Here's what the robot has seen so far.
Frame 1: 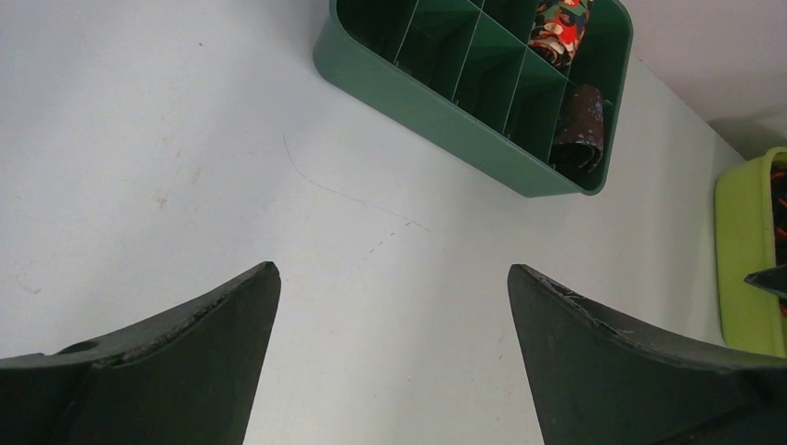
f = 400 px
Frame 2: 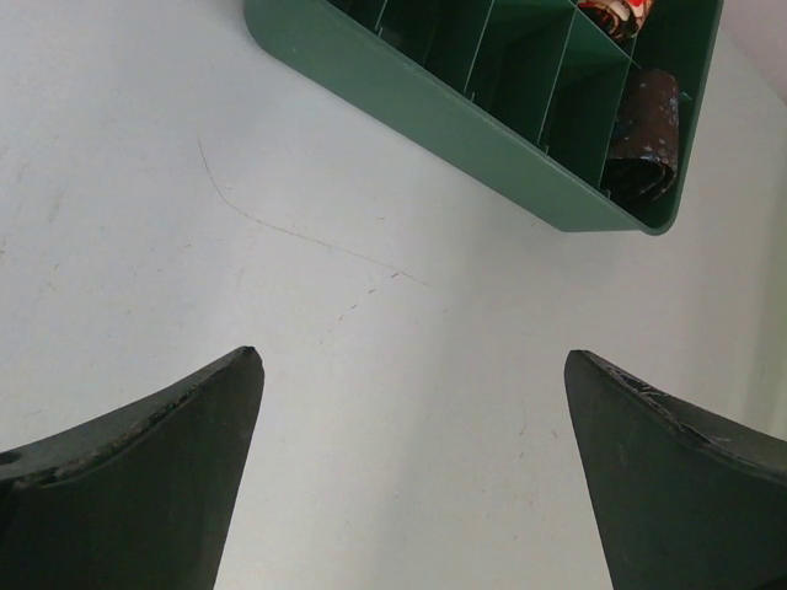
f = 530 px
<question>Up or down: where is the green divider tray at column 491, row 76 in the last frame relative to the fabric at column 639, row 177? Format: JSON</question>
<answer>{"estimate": "up"}</answer>
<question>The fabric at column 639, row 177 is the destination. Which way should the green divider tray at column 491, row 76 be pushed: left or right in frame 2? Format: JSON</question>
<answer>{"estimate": "right"}</answer>
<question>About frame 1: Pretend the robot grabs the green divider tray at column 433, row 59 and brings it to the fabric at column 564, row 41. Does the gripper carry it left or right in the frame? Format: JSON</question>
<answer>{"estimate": "right"}</answer>
